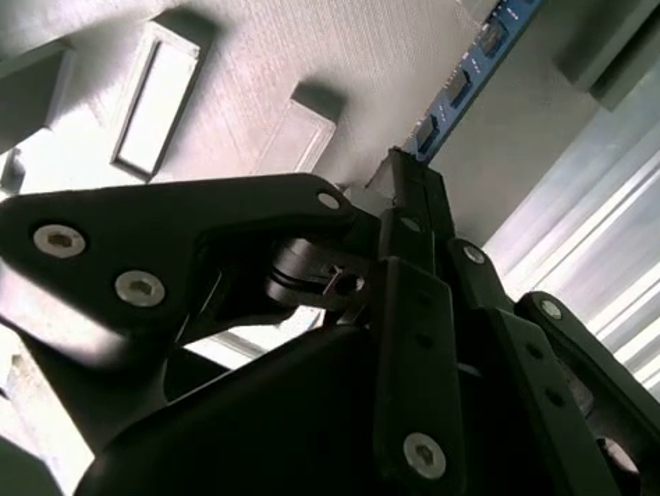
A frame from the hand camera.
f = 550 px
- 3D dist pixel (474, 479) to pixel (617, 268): 0.17 m
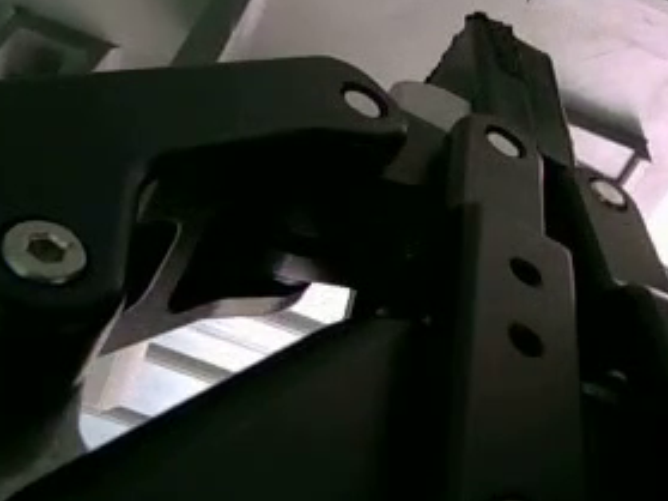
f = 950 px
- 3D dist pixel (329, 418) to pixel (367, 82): 0.05 m
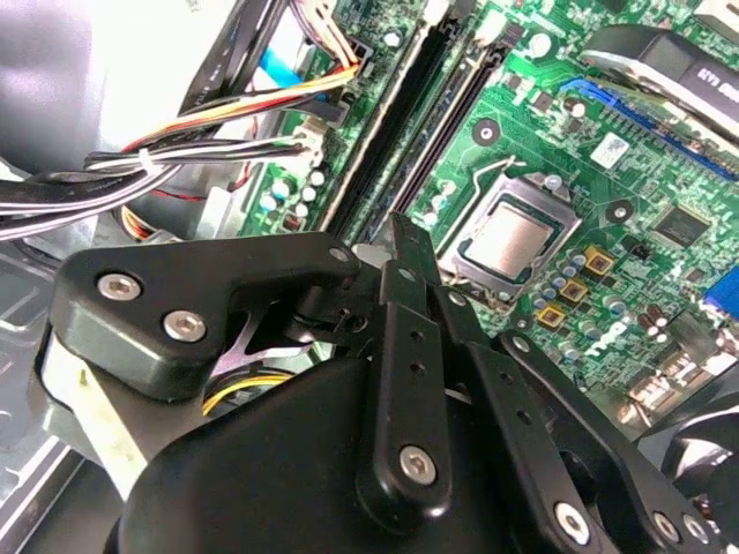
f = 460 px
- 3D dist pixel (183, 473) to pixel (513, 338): 0.09 m
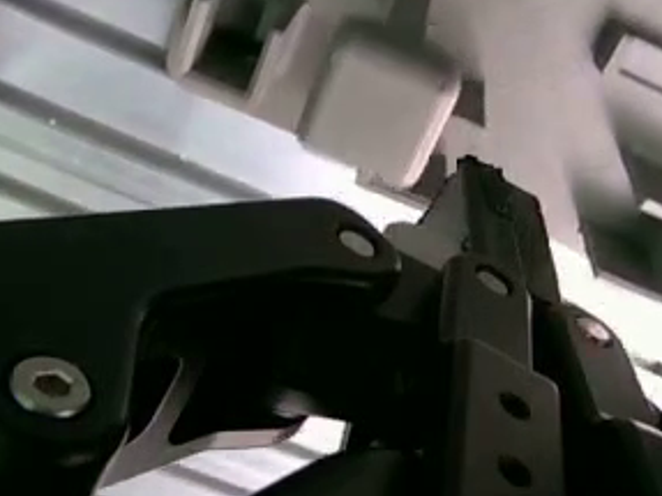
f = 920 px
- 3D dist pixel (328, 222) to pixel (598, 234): 0.25 m
